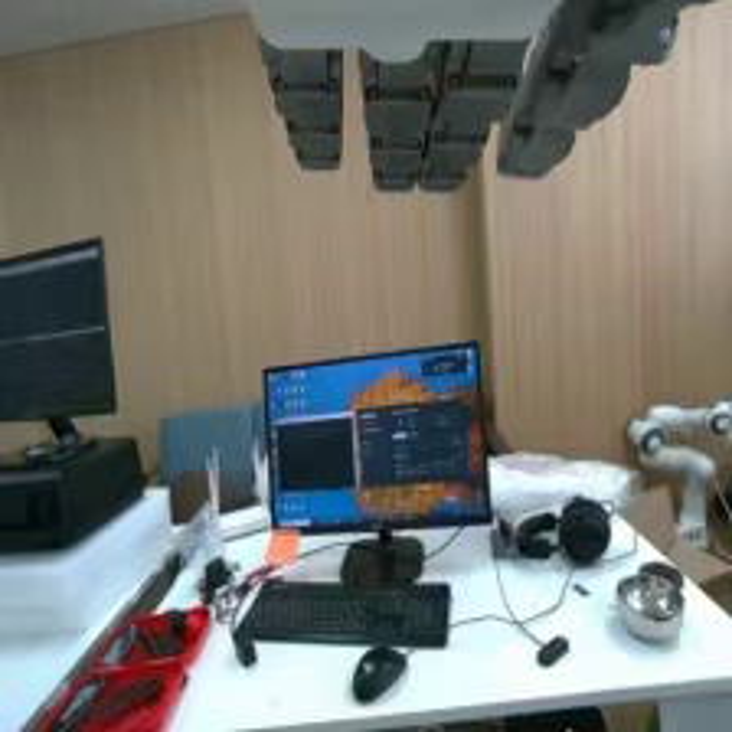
spatial distance the pale wood-panelled wall seen at (161,181) to the rounded silver metal bowl seen at (651,609)	2.96 m
camera range to the spot at (570,348)	2.58 m
estimated depth of the spot at (681,325)	2.57 m
depth at the pale wood-panelled wall seen at (161,181)	2.80 m
further back: the spot at (599,570) or the rounded silver metal bowl seen at (651,609)	The spot at (599,570)
the spot at (259,576) vs the spot at (674,315) closest	The spot at (259,576)
the spot at (674,315) → the spot at (570,348) length	0.62 m
